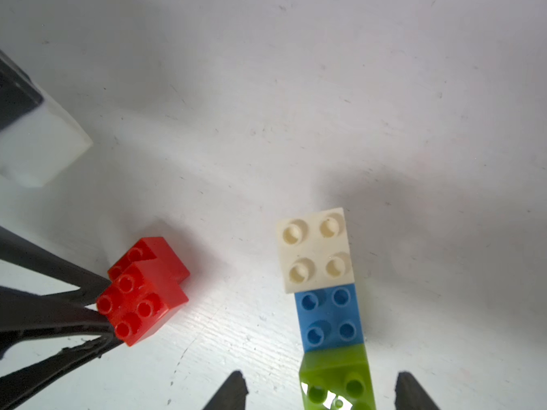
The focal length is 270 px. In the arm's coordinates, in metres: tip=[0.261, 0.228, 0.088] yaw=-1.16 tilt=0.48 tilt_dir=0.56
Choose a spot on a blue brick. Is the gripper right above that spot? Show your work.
Blue brick: at (329, 314)
Going straight down, the gripper lands at: (320, 349)
Gap right in the picture ≈ 0.003 m
Gap up in the picture ≈ 0.013 m
Picture right, in the arm's axes = (cos(yaw), sin(yaw)) = (cos(-1.16), sin(-1.16)) = (0.399, -0.917)
Picture up, in the arm's axes = (-sin(yaw), cos(yaw)) = (0.917, 0.399)
Move = gap right × picture right + gap up × picture up = 0.003 × (0.399, -0.917) + 0.013 × (0.917, 0.399) = (0.013, 0.002) m
Target = tip + move = (0.261, 0.228) + (0.013, 0.002) = (0.274, 0.230) m
Distance to move = √(0.013² + 0.002²) = 0.013 m
Lined up (within 0.02 m)? 0.013 < 0.02, so yes
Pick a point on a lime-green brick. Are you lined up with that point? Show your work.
Lime-green brick: at (337, 390)
Going straight down, the gripper lands at: (320, 349)
Gap right in the picture ≈ 0.007 m
Gap up in the picture ≈ -0.013 m
Picture right, in the arm's axes = (cos(yaw), sin(yaw)) = (cos(-1.16), sin(-1.16)) = (0.399, -0.917)
Picture up, in the arm's axes = (-sin(yaw), cos(yaw)) = (0.917, 0.399)
Move = gap right × picture right + gap up × picture up = 0.007 × (0.399, -0.917) + (-0.013) × (0.917, 0.399) = (-0.009, -0.012) m
Target = tip + move = (0.261, 0.228) + (-0.009, -0.012) = (0.252, 0.216) m
Distance to move = √((-0.009)² + (-0.012)²) = 0.015 m
Lined up (within 0.02 m)? 0.015 < 0.02, so yes
